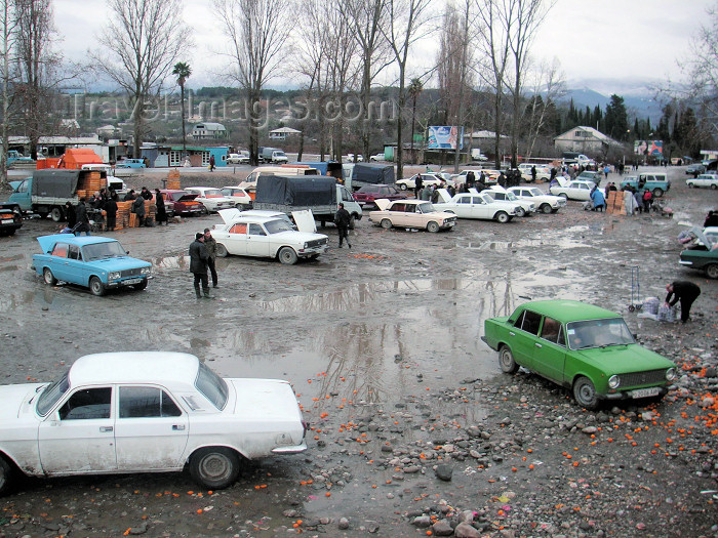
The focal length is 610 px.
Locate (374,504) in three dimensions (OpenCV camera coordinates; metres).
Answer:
(0.17, 2.51, 6.47)

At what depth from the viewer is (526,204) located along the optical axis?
32062mm

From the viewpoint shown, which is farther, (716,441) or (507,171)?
(507,171)

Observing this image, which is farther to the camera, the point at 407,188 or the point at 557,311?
the point at 407,188

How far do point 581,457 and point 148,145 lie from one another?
68.9 metres

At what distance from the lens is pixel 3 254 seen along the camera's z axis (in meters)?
20.7

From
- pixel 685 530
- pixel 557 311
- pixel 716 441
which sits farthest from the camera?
pixel 557 311

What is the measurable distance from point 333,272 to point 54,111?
97.9 ft

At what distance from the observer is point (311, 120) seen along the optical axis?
58.5 meters

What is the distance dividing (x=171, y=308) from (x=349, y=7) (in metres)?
34.6

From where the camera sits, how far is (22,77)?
1401 inches

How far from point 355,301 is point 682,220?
916 inches

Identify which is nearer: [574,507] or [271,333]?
[574,507]

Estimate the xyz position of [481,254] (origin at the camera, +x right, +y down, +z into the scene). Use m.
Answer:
(4.39, -0.51, 21.78)

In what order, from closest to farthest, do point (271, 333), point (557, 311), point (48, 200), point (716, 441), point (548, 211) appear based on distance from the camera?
point (716, 441), point (557, 311), point (271, 333), point (48, 200), point (548, 211)

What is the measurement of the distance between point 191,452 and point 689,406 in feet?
22.8

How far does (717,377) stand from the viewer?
9.74 m

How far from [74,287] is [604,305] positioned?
13767 millimetres

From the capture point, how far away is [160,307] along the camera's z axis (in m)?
14.5

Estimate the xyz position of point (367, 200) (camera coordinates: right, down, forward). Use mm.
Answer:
(493, -3888, 34438)

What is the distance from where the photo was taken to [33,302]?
1479 cm

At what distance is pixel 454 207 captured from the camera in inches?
1203

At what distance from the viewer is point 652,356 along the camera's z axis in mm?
9008
